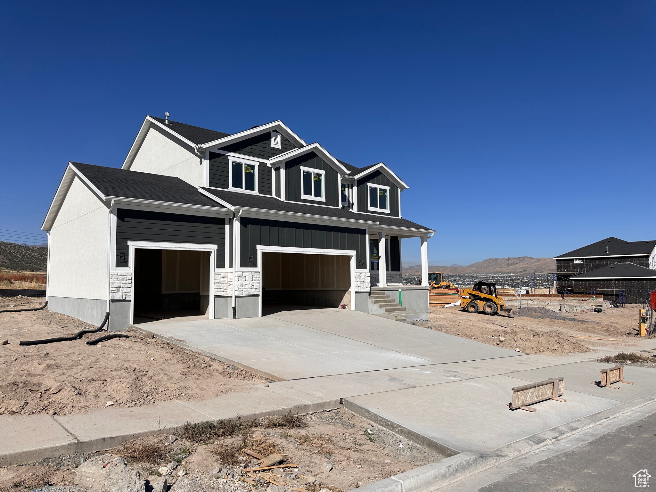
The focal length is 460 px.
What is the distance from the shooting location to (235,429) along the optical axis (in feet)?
20.4

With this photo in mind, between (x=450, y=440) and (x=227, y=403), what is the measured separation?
350cm

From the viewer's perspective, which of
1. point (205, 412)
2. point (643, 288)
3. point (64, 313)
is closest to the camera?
point (205, 412)

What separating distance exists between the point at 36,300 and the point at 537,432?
82.3 ft

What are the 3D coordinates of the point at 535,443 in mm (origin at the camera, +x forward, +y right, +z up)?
(6480, 2919, -2780)

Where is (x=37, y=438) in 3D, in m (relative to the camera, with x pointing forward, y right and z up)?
(5.39, -3.39, -2.25)

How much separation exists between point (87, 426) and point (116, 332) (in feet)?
26.8

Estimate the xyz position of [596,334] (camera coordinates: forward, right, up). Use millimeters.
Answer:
(25125, 14652, -4826)

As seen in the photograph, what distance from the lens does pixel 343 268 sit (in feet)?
69.7

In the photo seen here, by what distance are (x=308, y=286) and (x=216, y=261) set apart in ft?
24.8

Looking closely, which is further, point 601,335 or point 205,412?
point 601,335

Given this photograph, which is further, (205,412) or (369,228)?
(369,228)

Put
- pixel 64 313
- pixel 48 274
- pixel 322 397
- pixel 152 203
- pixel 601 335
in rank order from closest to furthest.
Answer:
pixel 322 397 < pixel 152 203 < pixel 64 313 < pixel 48 274 < pixel 601 335

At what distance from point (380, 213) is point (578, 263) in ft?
126

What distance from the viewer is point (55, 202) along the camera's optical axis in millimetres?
19594

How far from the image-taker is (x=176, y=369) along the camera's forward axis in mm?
9539

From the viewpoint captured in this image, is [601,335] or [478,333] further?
[601,335]

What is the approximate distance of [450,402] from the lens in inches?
329

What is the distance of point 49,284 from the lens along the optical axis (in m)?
20.7

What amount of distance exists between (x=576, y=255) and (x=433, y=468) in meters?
57.2

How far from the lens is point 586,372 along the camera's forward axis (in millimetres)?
12289

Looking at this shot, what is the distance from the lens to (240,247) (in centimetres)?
1678

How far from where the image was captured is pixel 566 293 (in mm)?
49781
